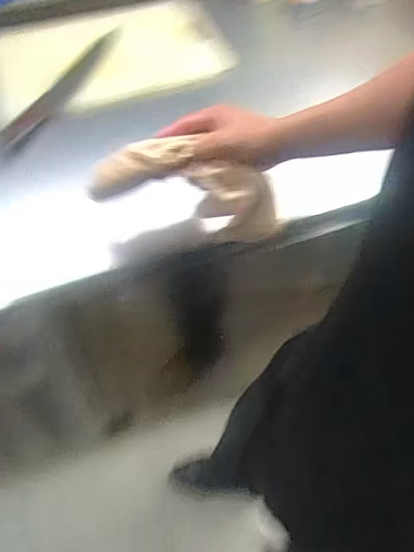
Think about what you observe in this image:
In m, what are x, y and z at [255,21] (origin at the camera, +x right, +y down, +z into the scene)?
(0.091, -0.476, 0.937)

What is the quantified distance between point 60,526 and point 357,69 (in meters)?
1.188

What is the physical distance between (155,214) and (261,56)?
1.224 feet

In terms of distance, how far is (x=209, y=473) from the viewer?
1176 mm

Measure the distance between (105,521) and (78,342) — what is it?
0.483 metres

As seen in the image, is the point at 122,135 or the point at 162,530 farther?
the point at 162,530

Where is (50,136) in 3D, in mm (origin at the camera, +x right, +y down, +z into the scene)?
(-255, -228, 819)

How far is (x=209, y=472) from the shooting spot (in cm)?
117.7

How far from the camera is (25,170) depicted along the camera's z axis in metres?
0.867

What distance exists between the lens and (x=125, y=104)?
825mm

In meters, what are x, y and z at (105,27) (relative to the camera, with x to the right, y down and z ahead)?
(-0.187, -0.460, 0.921)

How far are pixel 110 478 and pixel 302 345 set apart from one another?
78.2 cm

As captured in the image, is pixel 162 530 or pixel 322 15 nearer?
pixel 322 15

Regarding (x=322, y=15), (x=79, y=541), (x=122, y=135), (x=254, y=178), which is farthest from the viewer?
(x=79, y=541)

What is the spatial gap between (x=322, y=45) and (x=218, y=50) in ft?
0.793

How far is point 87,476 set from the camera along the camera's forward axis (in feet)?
4.007

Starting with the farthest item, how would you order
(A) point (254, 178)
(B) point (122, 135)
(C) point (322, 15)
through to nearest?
1. (C) point (322, 15)
2. (B) point (122, 135)
3. (A) point (254, 178)

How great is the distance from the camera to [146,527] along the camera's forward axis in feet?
3.855

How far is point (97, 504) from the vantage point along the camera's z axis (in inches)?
47.25

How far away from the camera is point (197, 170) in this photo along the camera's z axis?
572 mm

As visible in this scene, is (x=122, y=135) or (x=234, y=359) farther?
(x=234, y=359)

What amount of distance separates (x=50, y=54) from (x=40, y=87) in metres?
0.088

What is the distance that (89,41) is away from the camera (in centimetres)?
93.7
